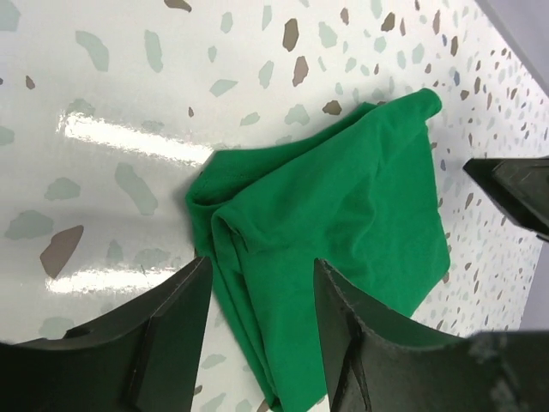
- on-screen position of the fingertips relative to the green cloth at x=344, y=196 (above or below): below
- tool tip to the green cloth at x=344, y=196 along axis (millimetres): 67
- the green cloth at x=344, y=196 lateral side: right
